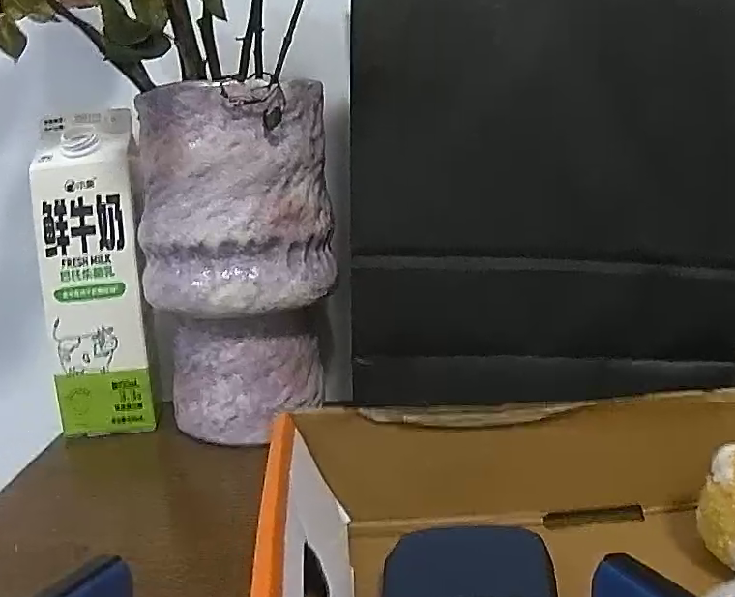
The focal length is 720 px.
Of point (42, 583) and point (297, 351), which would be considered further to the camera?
point (297, 351)

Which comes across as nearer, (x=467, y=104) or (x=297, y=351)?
(x=467, y=104)

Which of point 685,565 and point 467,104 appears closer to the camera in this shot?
point 685,565

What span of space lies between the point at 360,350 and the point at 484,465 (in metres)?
0.130

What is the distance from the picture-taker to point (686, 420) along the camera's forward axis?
1.184 feet

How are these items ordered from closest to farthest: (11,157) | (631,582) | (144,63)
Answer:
(631,582), (144,63), (11,157)

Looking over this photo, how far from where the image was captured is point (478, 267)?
0.450 meters

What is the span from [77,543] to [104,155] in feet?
0.867

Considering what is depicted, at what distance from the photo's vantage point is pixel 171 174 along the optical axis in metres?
0.439

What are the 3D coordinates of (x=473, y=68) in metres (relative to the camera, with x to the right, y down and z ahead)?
(0.065, -0.144, 0.430)

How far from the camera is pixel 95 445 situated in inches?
19.38

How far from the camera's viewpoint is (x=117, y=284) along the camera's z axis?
491 millimetres

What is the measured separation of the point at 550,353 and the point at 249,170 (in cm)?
22.3

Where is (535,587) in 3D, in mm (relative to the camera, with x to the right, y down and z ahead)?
(68, 115, 269)

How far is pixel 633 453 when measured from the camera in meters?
0.364

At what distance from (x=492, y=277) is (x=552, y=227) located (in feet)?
0.162

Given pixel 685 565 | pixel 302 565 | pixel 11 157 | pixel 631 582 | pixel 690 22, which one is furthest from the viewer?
pixel 11 157

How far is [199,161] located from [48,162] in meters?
0.126

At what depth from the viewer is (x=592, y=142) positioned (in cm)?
43.0

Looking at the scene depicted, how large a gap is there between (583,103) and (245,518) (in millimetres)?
322

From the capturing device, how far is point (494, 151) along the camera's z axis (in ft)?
1.438

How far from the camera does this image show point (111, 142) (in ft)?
1.591

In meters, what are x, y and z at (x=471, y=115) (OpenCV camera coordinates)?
(0.064, -0.114, 0.435)
